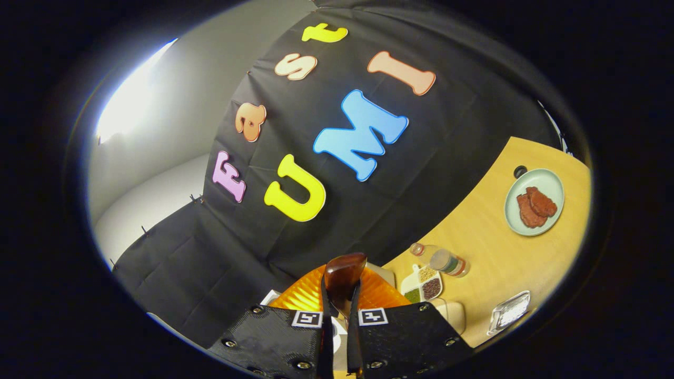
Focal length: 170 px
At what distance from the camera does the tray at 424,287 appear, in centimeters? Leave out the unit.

40.7

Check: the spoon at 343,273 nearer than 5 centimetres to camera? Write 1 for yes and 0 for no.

0

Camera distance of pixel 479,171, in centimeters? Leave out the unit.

51.5

